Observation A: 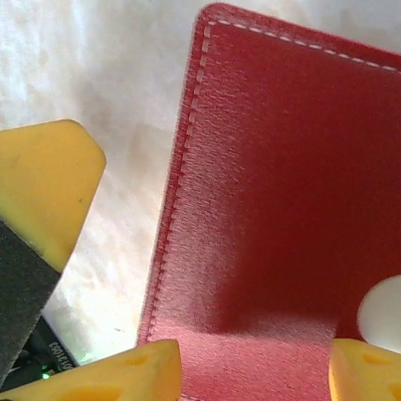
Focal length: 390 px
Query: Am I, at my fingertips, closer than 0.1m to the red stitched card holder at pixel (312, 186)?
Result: yes
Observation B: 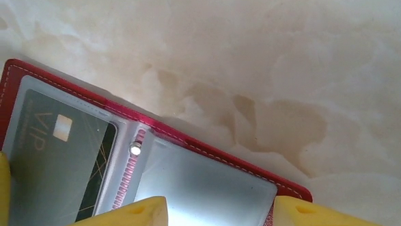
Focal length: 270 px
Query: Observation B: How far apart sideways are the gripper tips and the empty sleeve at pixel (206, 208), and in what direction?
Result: left by 0.006m
